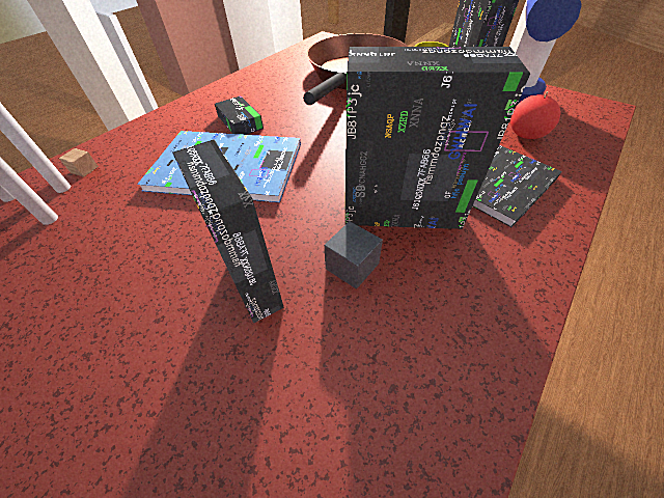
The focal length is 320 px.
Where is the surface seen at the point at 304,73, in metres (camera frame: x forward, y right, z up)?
(0.769, -0.067, 0.428)

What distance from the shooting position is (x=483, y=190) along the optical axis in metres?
0.464

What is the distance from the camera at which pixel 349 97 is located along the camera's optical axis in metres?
0.306

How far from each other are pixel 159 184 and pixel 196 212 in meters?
0.084

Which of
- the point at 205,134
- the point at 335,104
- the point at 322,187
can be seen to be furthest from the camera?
the point at 335,104

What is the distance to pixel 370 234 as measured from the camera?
1.213ft

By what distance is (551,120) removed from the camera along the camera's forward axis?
52.1 cm

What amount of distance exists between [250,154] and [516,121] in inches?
18.15

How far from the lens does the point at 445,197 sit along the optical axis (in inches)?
15.53

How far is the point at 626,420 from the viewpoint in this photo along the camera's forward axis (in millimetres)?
975

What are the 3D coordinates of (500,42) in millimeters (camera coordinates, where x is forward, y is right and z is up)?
(623, 333, 408)

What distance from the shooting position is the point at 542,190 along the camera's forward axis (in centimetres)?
46.1

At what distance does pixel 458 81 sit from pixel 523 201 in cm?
23.9

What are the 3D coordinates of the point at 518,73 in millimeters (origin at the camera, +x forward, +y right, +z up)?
(279, 165, 155)

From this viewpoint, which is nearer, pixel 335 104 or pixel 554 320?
pixel 554 320

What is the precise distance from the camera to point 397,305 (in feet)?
1.197

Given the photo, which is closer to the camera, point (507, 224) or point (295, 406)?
point (295, 406)

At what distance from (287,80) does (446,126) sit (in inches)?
21.68

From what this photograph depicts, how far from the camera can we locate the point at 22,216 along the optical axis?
1.554 feet

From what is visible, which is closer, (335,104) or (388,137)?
(388,137)

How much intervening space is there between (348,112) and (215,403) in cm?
31.3

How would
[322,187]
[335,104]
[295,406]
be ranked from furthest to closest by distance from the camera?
[335,104]
[322,187]
[295,406]

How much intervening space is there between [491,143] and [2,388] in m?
0.558
